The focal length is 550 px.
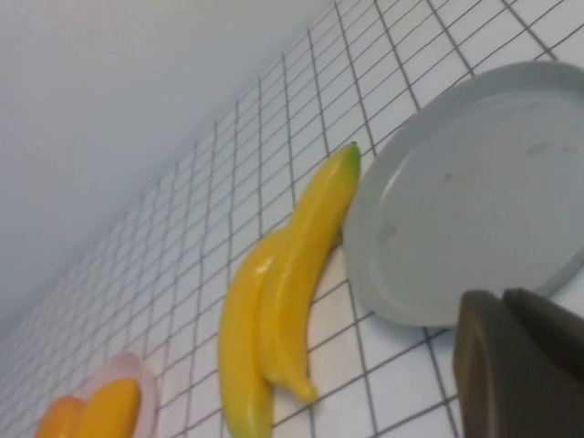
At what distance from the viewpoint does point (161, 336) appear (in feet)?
1.872

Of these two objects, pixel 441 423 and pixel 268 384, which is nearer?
pixel 441 423

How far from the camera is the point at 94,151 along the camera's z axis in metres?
0.831

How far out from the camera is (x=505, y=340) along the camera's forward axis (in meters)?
0.094

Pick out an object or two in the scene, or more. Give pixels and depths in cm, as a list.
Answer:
- bananas (307, 265): 39.5 cm

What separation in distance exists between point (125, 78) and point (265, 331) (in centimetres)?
51.2

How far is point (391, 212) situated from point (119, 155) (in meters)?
0.567

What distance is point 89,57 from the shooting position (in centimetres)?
72.6

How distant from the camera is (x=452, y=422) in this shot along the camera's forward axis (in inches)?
10.81

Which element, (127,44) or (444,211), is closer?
(444,211)

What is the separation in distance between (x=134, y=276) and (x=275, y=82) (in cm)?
31.2

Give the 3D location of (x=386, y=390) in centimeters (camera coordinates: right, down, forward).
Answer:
(5.8, 9.4, 31.6)

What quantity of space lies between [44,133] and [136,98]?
0.482 feet

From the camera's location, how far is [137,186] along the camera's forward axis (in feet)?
2.896

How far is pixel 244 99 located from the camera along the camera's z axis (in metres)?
0.769

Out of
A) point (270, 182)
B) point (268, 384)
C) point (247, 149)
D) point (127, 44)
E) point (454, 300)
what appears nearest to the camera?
point (454, 300)

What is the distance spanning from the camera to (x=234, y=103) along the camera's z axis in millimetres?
787

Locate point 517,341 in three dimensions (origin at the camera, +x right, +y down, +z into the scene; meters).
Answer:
(0.040, 0.020, 0.094)
